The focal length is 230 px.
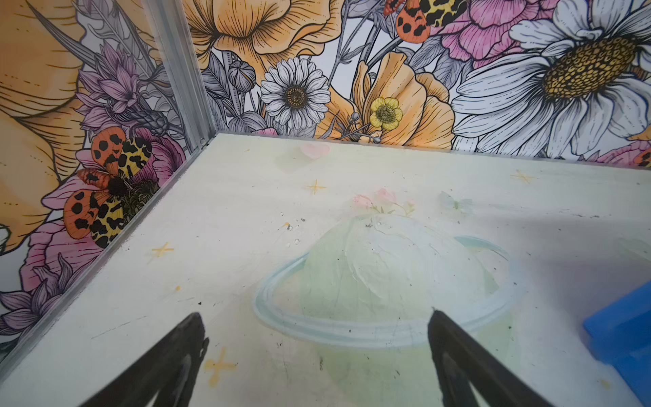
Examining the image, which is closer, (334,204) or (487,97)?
(334,204)

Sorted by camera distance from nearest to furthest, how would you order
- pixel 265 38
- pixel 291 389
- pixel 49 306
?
1. pixel 291 389
2. pixel 49 306
3. pixel 265 38

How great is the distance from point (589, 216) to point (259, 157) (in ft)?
1.546

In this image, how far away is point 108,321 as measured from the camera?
19.9 cm

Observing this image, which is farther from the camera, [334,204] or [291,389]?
[334,204]

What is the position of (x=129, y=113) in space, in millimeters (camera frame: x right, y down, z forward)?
(-263, -109, 320)

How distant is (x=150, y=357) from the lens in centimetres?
6.9

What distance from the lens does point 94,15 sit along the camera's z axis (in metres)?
0.265

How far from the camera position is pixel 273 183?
33.8 cm

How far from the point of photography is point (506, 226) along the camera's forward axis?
0.940ft

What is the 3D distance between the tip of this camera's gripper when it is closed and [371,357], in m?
0.123

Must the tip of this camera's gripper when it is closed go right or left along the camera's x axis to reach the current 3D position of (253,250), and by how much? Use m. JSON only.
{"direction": "left", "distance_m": 0.070}

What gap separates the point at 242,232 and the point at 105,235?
194 millimetres

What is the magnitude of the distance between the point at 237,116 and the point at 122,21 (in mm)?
199

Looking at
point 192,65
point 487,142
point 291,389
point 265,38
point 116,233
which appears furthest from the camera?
point 487,142

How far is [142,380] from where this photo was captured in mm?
62

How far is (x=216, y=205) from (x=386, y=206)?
22.6 cm

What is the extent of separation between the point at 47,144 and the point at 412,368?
39.5cm

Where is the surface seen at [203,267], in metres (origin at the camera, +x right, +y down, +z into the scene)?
(-0.119, 0.070, 0.238)

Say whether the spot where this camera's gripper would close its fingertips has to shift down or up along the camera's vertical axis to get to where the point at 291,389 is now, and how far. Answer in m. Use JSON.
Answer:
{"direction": "down", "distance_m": 0.083}

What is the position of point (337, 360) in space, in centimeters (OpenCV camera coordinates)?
(1.6, 12.3, 18.3)

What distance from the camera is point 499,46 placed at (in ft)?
1.107

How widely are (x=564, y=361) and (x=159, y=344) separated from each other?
286mm

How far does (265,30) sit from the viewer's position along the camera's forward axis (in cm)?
36.6

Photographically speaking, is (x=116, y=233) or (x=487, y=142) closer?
(x=116, y=233)

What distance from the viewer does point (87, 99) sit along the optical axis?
10.47 inches

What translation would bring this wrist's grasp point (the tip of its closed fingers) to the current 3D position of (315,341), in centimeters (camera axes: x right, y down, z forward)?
(-0.1, 6.3, 9.8)
